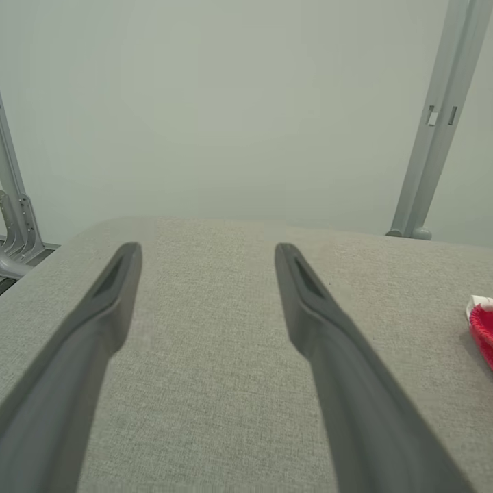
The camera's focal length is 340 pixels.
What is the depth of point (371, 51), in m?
0.601
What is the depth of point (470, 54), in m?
0.571
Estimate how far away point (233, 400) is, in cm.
24.3
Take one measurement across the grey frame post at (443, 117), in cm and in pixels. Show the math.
Actual size: about 7.3 cm
Edge pixels: (422, 112), (458, 122)
Size in the image = sqrt((458 - 422)^2 + (122 - 112)^2) = 37 px
